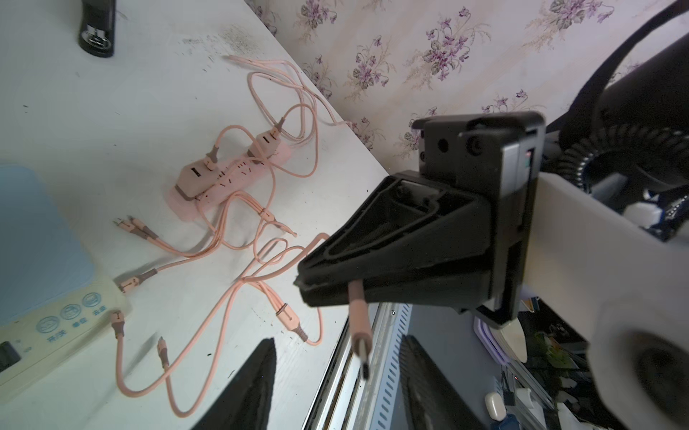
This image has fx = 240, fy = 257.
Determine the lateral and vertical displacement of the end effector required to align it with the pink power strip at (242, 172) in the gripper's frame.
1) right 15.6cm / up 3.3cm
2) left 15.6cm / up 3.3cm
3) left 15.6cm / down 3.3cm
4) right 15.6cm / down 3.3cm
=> 3) left 15.6cm / down 3.3cm
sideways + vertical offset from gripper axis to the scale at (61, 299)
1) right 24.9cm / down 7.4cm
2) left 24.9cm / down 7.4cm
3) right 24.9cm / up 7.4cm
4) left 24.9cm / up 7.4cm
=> 2) left 24.9cm / down 7.4cm
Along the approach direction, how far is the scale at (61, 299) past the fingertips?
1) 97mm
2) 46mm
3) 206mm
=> 1) 97mm
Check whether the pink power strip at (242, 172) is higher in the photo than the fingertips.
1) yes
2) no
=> 1) yes
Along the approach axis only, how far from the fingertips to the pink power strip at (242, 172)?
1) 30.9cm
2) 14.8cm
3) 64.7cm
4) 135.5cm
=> 1) 30.9cm
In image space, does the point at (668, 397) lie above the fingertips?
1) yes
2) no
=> 2) no
